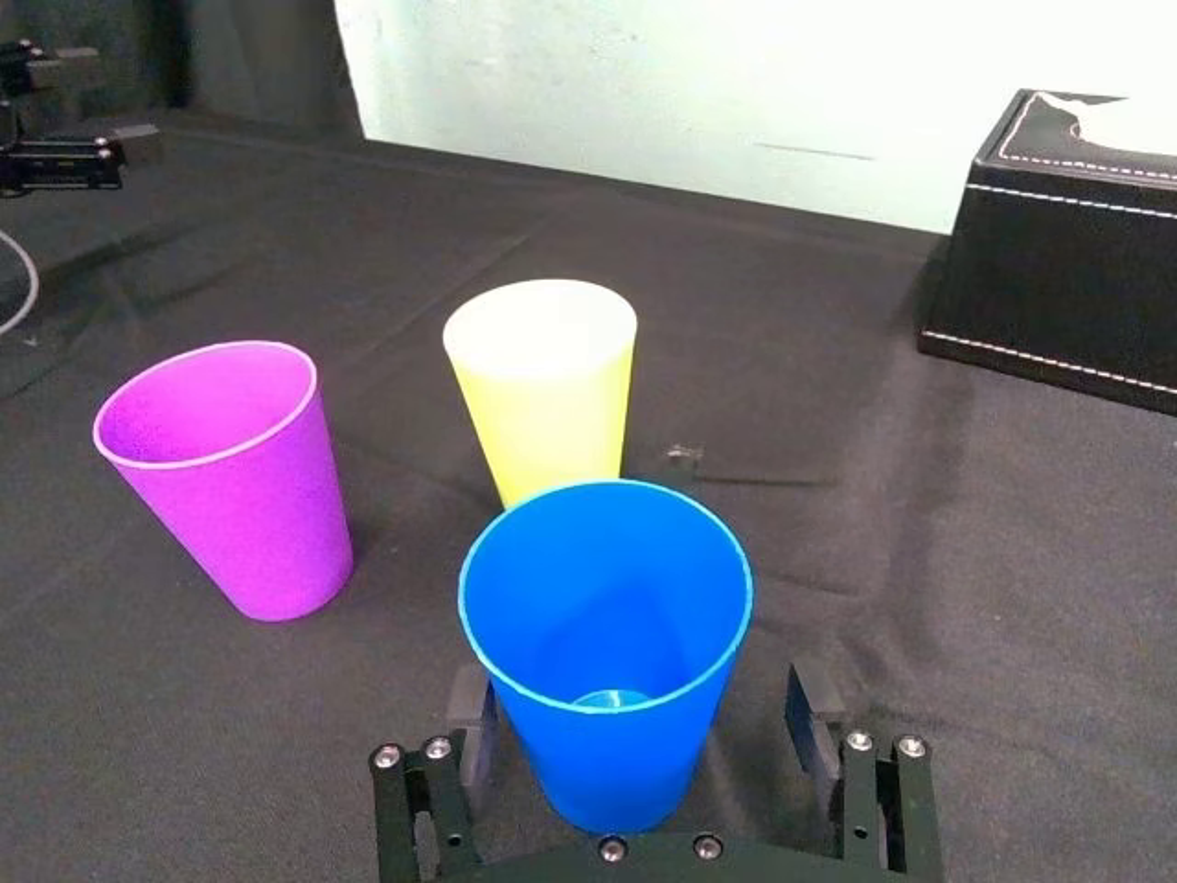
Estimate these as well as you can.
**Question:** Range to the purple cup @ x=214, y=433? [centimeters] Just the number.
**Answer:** 25.0

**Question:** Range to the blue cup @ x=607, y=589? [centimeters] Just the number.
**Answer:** 18.7

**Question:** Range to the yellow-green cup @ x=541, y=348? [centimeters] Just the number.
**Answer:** 25.9

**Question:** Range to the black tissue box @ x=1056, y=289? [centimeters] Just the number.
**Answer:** 31.4

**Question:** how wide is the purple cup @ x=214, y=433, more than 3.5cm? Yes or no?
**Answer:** Yes

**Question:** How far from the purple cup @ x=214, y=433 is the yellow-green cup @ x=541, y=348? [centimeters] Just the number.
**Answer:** 11.8

